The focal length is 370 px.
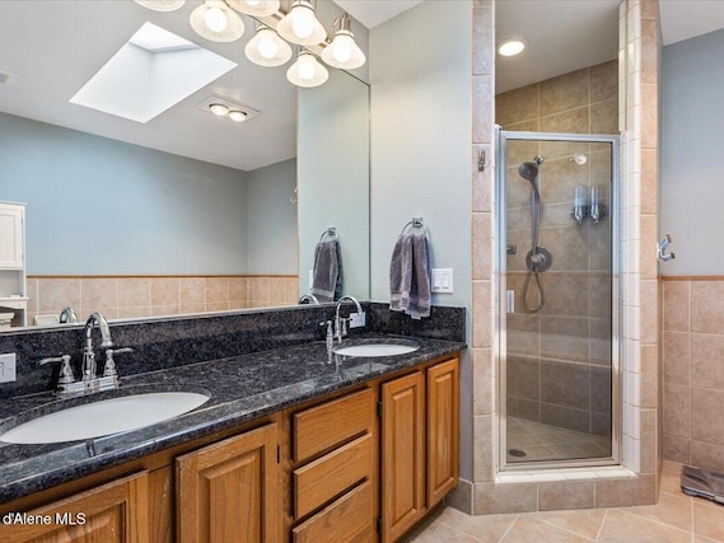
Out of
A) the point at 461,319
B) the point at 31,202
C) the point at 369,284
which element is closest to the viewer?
the point at 31,202

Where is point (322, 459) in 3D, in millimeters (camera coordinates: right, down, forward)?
(-120, 576, 1147)

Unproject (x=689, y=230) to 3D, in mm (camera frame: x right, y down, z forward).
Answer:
(1925, -239, 2210)

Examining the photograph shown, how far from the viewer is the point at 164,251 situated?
1.38m

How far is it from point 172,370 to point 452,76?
70.9 inches

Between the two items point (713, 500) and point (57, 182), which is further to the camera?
point (713, 500)

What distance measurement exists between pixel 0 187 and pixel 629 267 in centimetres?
250

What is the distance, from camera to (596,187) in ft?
6.87

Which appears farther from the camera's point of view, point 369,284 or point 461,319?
point 369,284

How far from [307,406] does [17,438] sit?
2.20 ft

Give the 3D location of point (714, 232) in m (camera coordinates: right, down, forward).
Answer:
(2.01, -0.22, 2.14)

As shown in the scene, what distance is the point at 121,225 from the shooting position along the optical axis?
127 centimetres

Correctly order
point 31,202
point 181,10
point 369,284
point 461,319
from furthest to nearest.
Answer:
point 369,284
point 461,319
point 181,10
point 31,202

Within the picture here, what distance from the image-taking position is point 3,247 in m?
1.04

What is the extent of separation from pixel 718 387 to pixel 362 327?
6.71ft

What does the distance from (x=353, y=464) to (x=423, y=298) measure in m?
0.87

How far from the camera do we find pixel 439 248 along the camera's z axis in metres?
1.90

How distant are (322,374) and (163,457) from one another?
554mm

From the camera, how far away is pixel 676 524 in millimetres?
1705

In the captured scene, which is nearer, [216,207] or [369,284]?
[216,207]

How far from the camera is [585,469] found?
189cm

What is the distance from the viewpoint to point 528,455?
2011 millimetres

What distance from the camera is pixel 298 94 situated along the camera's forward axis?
190 centimetres
